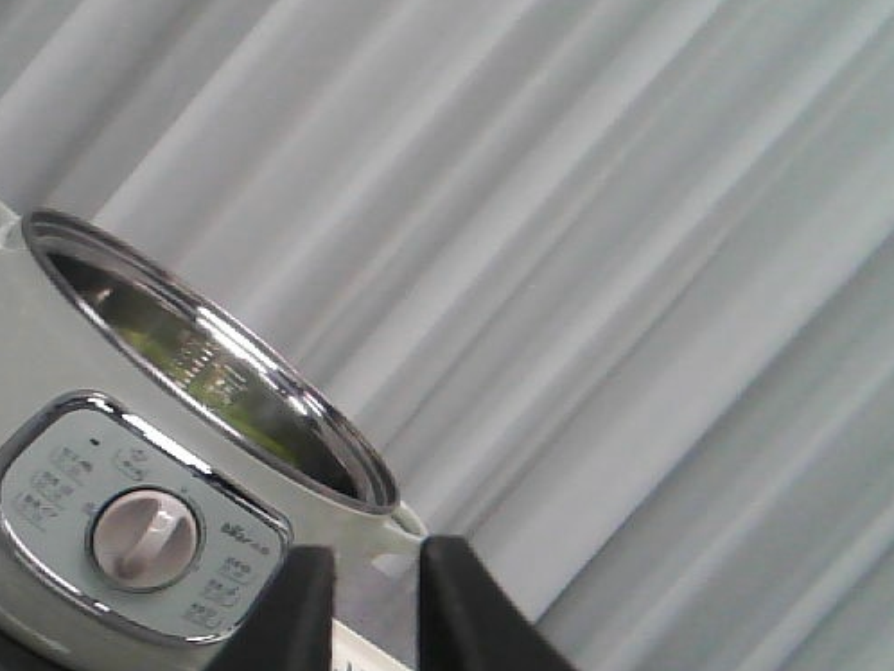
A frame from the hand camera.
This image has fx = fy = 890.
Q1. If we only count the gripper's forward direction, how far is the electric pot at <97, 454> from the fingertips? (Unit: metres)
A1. 0.20

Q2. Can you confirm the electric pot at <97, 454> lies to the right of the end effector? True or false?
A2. False

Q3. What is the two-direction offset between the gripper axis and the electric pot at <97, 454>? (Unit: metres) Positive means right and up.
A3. -0.10, -0.08

